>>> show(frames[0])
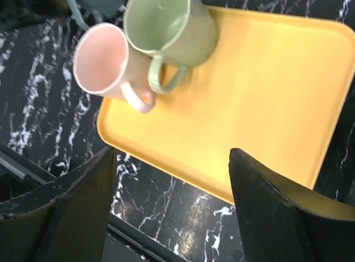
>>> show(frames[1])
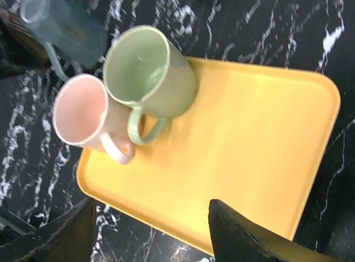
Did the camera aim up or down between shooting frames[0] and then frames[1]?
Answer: Up
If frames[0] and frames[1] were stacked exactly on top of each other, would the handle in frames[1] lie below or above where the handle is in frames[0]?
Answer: Below
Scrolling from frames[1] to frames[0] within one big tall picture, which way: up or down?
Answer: Down
